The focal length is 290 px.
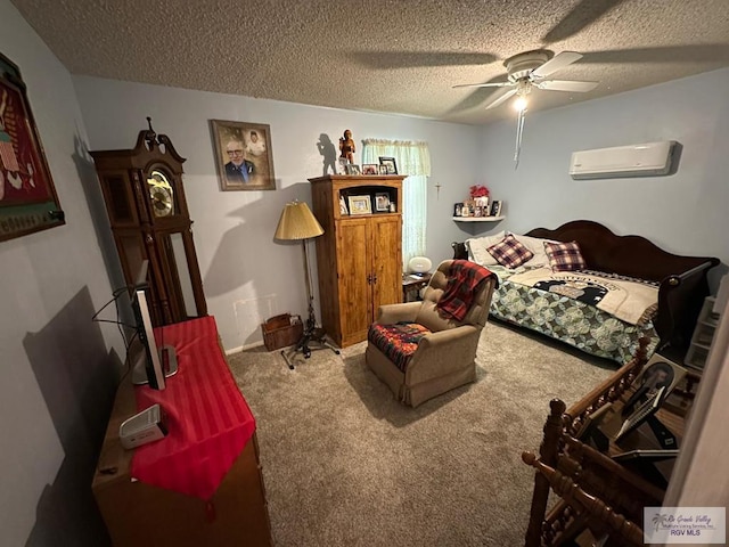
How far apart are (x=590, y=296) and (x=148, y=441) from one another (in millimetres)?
3271

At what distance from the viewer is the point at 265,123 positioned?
8.79ft

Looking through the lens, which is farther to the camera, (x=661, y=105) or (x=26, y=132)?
(x=661, y=105)

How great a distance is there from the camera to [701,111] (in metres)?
2.56

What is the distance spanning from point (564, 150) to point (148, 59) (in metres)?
4.15

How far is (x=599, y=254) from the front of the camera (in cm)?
333

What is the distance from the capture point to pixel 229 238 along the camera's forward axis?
2715 millimetres

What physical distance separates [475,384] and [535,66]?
7.79 feet

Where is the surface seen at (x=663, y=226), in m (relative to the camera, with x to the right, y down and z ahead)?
(3.02, -0.48, 2.88)

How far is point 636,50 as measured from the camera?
1956 millimetres

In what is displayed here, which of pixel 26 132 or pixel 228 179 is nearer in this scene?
pixel 26 132

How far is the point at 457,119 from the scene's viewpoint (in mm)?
3713

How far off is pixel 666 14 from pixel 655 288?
7.20 ft

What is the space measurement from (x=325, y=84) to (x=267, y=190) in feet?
3.52

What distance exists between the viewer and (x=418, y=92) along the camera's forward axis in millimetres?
2619

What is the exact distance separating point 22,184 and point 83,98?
5.10 ft

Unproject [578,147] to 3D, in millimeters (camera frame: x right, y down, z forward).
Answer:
(2511, -1480, 3357)

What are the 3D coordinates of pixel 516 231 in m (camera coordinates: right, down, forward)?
(2.20, -0.60, 4.12)

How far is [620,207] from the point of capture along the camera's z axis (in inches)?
124

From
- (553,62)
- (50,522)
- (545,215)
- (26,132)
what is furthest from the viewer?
(545,215)

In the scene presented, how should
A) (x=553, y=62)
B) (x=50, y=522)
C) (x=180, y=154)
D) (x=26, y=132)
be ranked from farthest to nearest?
(x=180, y=154) → (x=553, y=62) → (x=26, y=132) → (x=50, y=522)

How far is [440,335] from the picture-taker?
2037 millimetres
